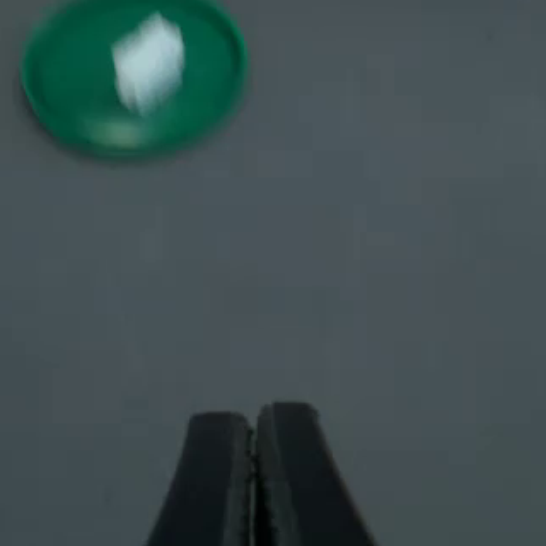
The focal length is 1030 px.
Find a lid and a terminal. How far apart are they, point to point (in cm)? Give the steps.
Lid: pixel (75, 110), depth ~ 40.4 cm
Terminal: pixel (149, 67), depth ~ 39.1 cm
Gap across the image ~ 3.3 cm
Depth gap = 40.4 - 39.1 = 1.3 cm
Distance = sqrt(gap across the image**2 + depth gap**2) = sqrt(3.3**2 + 1.3**2) = 3.5 cm
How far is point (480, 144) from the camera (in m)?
0.390
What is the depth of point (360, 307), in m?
0.353
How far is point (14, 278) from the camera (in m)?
0.364
